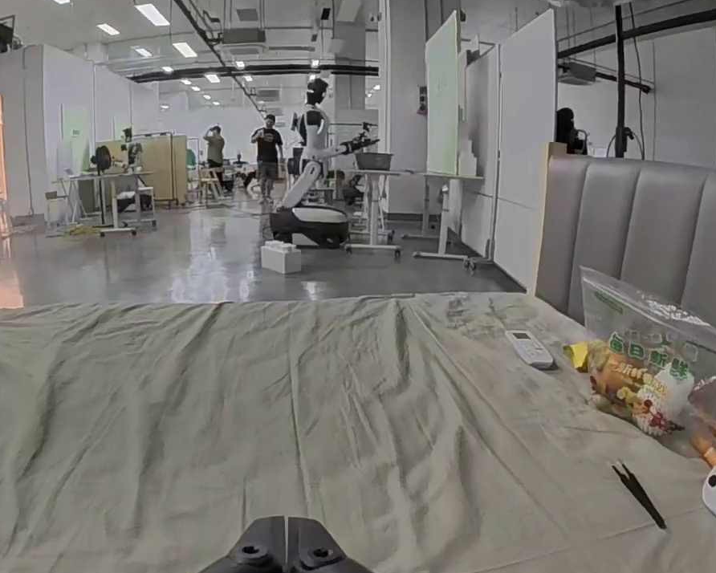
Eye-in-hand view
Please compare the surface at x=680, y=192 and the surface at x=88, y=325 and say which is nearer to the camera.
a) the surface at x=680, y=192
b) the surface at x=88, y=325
a) the surface at x=680, y=192
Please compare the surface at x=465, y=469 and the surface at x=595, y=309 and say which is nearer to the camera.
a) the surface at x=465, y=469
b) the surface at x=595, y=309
a) the surface at x=465, y=469
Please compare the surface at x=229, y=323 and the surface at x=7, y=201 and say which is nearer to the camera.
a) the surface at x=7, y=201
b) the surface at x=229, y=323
b) the surface at x=229, y=323
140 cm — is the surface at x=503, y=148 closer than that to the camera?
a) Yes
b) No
b) No
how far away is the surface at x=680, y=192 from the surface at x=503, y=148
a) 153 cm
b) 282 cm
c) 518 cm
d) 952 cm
b) 282 cm
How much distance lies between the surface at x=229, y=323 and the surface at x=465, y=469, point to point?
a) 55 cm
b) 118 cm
a) 55 cm
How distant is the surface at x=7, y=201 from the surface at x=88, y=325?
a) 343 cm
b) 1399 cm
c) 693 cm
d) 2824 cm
c) 693 cm
